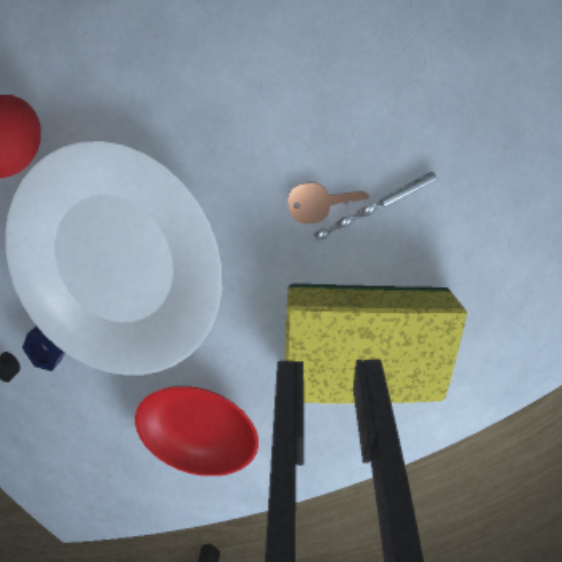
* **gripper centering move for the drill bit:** right: 39 mm, up: 22 mm
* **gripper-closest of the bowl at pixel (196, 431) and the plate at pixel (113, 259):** the plate
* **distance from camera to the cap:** 277 mm
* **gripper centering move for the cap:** left: 263 mm, down: 111 mm
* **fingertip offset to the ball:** left: 183 mm, up: 80 mm, forward: 89 mm
